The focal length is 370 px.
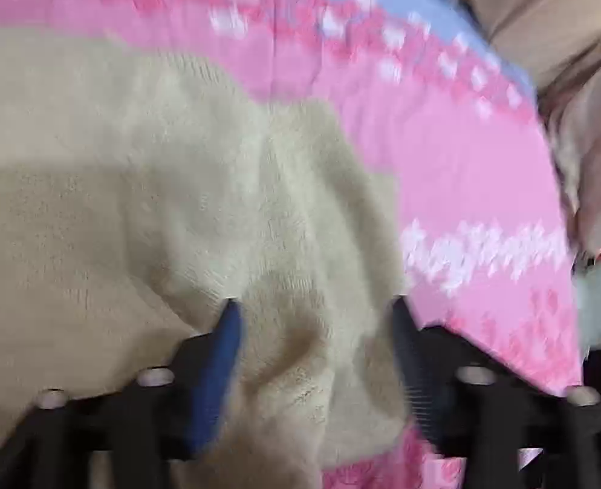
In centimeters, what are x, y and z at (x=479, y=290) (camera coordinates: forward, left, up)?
(35.6, -18.5, -5.0)

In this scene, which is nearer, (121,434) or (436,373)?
(121,434)

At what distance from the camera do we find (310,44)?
324 millimetres

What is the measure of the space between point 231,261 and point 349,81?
9.06 inches

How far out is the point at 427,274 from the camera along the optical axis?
31.5cm

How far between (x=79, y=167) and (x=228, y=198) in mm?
84

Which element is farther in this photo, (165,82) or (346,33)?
(346,33)

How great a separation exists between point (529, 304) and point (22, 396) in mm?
526

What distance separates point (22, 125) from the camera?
155 millimetres

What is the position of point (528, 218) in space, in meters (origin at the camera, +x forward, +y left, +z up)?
(0.467, -0.328, 0.031)

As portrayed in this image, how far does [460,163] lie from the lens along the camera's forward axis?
395 mm

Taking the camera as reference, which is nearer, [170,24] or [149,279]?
[149,279]

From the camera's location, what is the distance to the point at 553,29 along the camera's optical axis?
475 millimetres

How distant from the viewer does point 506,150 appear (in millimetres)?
483

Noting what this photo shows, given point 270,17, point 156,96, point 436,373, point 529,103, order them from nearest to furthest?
1. point 436,373
2. point 156,96
3. point 270,17
4. point 529,103

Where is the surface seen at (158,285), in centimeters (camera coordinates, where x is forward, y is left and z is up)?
(17.8, 7.1, -2.1)

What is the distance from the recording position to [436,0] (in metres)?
0.485

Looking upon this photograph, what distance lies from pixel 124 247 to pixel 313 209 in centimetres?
12.0

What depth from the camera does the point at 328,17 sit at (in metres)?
0.350

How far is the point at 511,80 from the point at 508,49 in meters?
0.062

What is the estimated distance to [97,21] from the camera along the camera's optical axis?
0.707ft

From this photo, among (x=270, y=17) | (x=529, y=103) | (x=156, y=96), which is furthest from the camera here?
(x=529, y=103)

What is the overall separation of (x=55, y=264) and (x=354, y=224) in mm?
185
